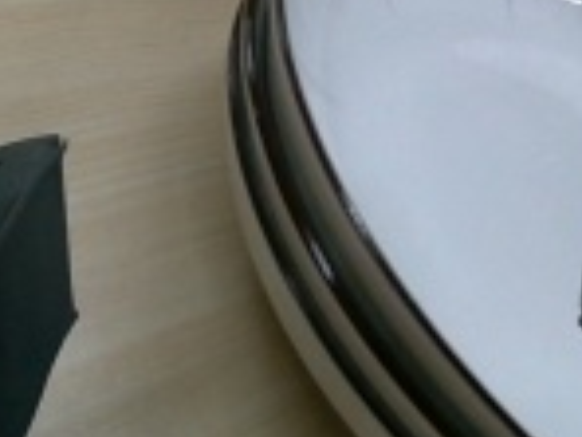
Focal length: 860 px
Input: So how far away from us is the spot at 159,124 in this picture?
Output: 183 mm.
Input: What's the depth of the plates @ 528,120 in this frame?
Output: 239 mm.
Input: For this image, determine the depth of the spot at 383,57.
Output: 216 mm.
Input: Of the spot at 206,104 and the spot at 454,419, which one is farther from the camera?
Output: The spot at 206,104.
